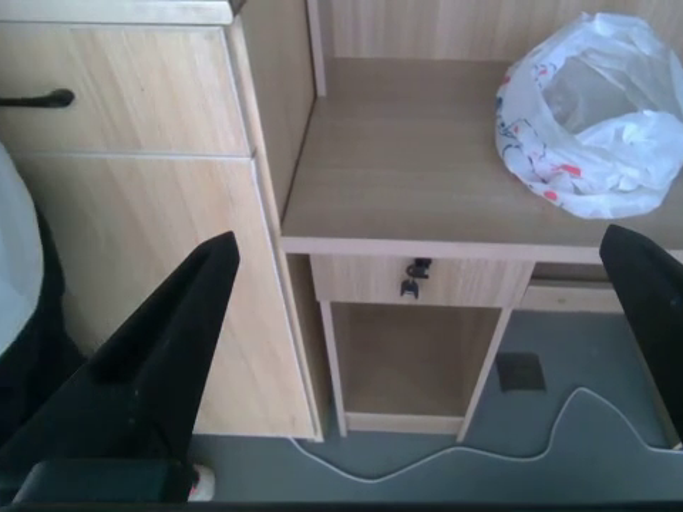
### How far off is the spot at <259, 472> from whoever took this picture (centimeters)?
95.2

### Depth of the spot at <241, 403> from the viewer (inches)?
32.6

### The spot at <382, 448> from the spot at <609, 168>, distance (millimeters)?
731

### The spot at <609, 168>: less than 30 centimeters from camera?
No.

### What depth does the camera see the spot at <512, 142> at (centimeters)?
54.7

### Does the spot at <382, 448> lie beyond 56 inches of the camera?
No.

